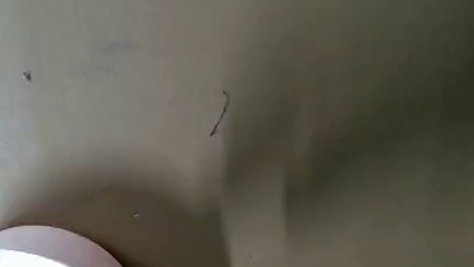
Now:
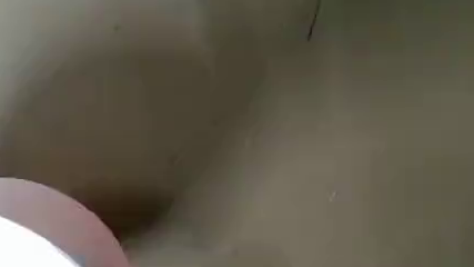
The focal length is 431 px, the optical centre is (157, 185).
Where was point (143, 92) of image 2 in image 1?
[47, 141]
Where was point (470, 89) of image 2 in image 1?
[365, 224]
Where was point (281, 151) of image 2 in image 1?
[171, 233]
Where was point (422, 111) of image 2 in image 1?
[316, 232]
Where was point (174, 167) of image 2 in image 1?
[65, 219]
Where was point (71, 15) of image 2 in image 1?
out of view
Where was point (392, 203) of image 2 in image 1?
out of view
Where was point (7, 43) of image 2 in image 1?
out of view
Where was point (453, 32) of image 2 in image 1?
[355, 165]
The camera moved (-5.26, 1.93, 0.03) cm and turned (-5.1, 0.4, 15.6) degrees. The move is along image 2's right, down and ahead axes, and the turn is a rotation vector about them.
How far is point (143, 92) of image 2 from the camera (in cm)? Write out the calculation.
Match in image 1: (47, 141)
Lens distortion: small
Without the rotation = (47, 141) rotated by (5.1, -0.4, -15.6) degrees = (30, 134)
Parallax in x = 30 - 143 = -113 px
Pixels from centre = 30 - 157 = -127 px
Depth = (focal length * move right - pixels from centre * move ahead) / parallax = (431 * (-5.26) - (-127) * 0.03) / (-113) = (-2267.06 - (-3.81)) / (-113) = -2263.25 / (-113) = 20.0 cm
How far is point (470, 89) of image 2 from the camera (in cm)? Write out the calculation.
Match in image 1: (365, 224)
Lens distortion: small
Without the rotation = (365, 224) rotated by (5.1, -0.4, -15.6) degrees = (359, 129)
Parallax in x = 359 - 470 = -111 px
Pixels from centre = 359 - 157 = 202 px
Depth = (focal length * move right - pixels from centre * move ahead) / parallax = (431 * (-5.26) - 202 * 0.03) / (-111) = (-2267.06 - 6.06) / (-111) = -2273.12 / (-111) = 20.5 cm
